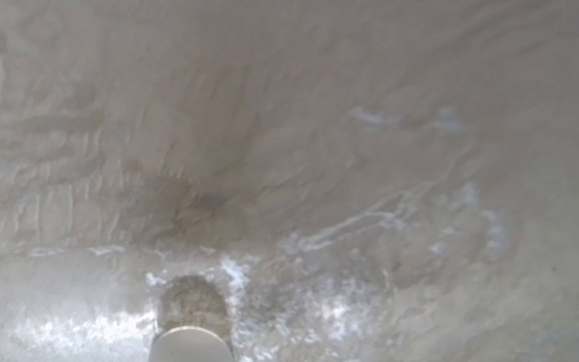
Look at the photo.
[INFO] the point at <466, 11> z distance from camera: 10 cm
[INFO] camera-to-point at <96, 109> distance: 9 cm
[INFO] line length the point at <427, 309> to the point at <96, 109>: 10 cm
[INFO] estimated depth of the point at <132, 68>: 9 cm
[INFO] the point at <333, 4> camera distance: 10 cm
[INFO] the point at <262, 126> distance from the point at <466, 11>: 5 cm
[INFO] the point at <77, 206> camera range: 10 cm
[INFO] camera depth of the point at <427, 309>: 12 cm
